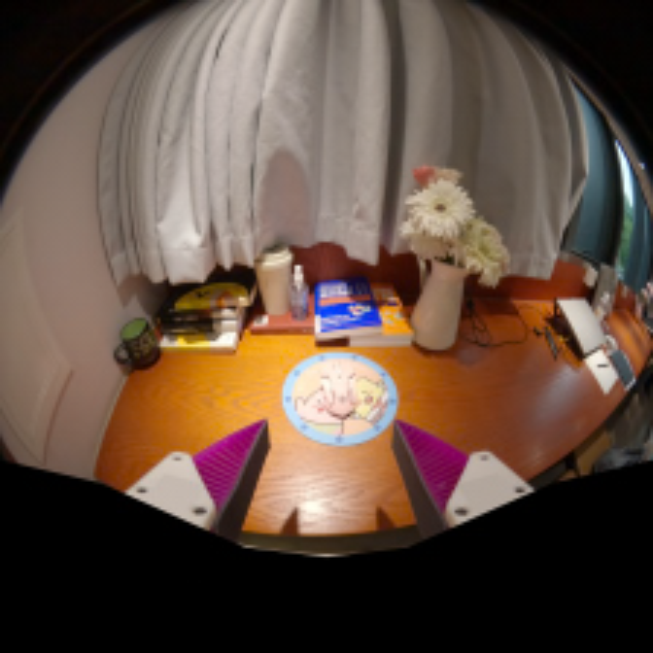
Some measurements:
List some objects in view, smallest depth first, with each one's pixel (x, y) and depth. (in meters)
- white daisy flower: [441, 211]; 0.357 m
- white daisy flower: [482, 252]; 0.372 m
- white daisy flower: [424, 246]; 0.419 m
- round blue placemat: [374, 403]; 0.455 m
- dark green mug: [138, 348]; 0.464 m
- white tumbler: [272, 266]; 0.529 m
- white flower vase: [435, 319]; 0.529 m
- yellow black book: [208, 342]; 0.549 m
- clear spray bottle: [298, 290]; 0.560 m
- orange book: [397, 330]; 0.566 m
- yellow black book: [225, 292]; 0.583 m
- red book: [260, 325]; 0.600 m
- black cable: [482, 336]; 0.603 m
- blue book: [342, 307]; 0.604 m

